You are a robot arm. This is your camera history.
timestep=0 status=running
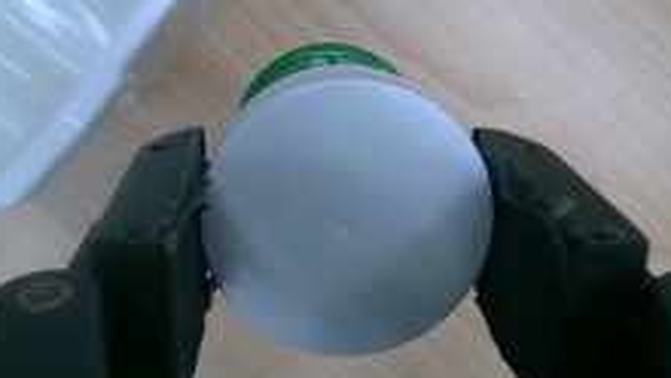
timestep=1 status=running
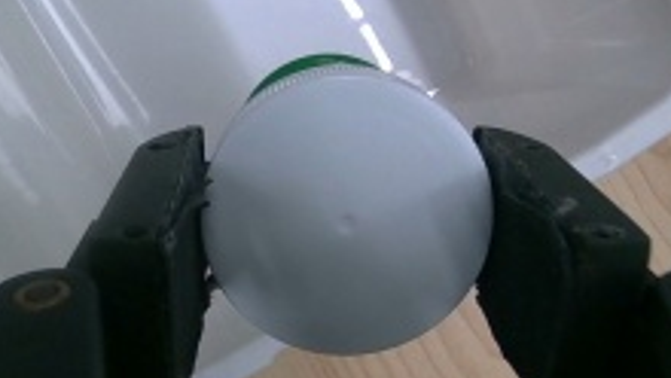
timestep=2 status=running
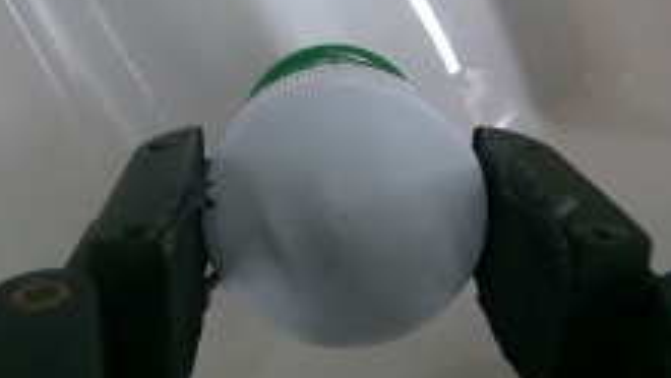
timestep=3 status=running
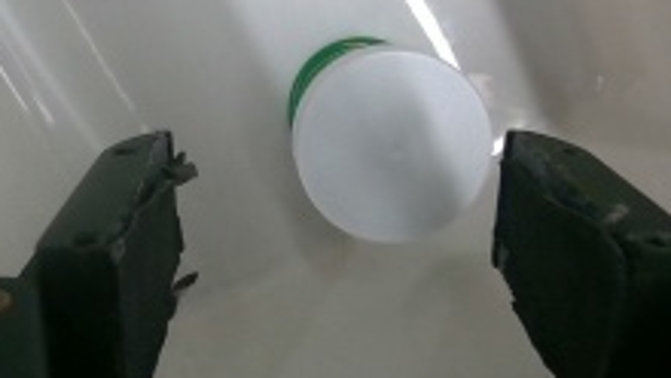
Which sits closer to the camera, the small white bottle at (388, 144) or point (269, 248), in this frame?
the small white bottle at (388, 144)
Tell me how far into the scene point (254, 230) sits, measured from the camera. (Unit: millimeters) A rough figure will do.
194 mm
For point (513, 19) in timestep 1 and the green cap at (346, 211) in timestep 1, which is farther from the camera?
point (513, 19) in timestep 1
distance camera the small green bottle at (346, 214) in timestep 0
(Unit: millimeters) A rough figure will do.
91 mm
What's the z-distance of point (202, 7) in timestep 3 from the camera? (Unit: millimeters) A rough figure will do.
177 mm
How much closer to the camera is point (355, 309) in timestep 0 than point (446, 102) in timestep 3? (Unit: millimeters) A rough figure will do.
42 mm
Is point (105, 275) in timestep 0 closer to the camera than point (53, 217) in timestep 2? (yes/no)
yes
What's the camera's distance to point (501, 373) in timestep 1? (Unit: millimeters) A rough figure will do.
301 mm
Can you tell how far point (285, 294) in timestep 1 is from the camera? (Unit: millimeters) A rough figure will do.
94 mm
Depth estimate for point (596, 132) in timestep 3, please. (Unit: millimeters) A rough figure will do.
192 mm
